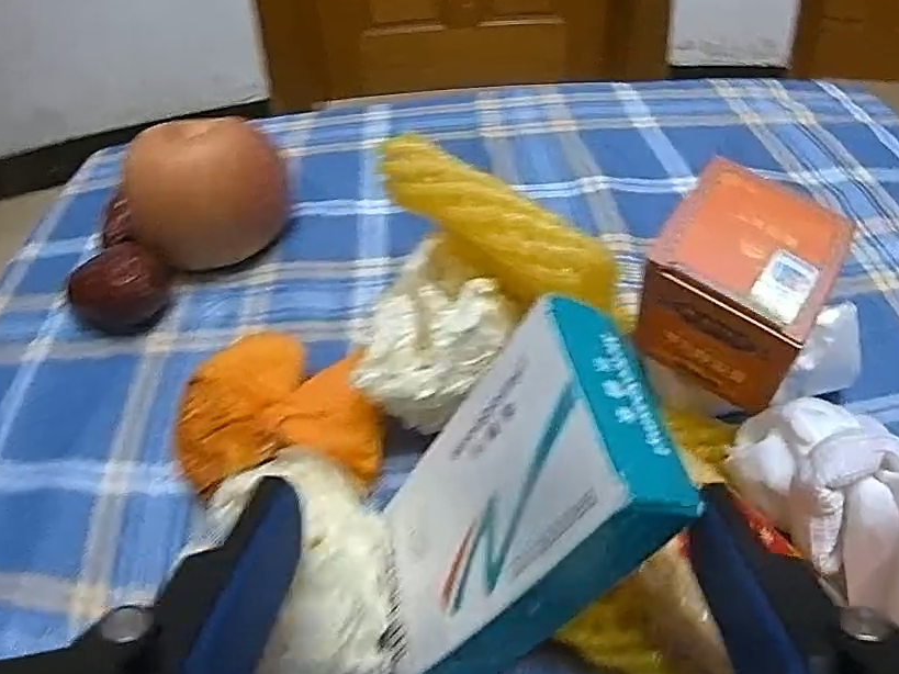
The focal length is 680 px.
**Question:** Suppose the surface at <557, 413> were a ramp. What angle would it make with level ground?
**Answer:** around 55 deg

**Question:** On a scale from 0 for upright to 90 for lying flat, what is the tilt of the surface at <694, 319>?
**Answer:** around 11 deg

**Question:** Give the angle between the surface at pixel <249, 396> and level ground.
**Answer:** around 30 deg

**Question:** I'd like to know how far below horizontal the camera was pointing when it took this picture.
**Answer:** around 43 deg

